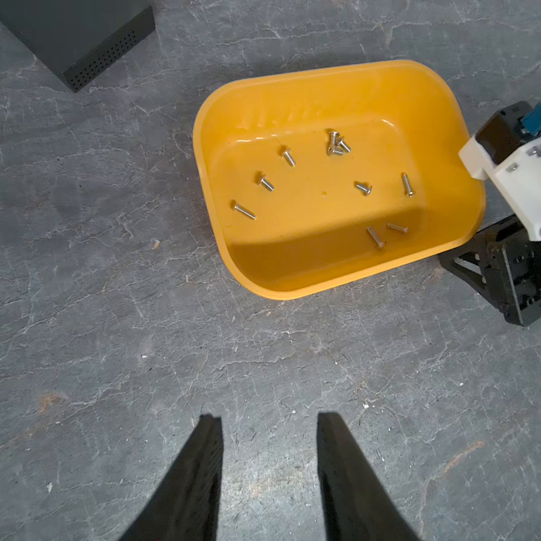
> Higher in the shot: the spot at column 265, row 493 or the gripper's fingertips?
In the shot, the gripper's fingertips appear higher than the spot at column 265, row 493.
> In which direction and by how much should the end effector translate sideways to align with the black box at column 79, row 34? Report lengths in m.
It's 0.155 m left.
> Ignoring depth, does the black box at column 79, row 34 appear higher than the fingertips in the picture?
Yes.
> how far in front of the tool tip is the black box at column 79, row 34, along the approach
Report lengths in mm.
244 mm more.
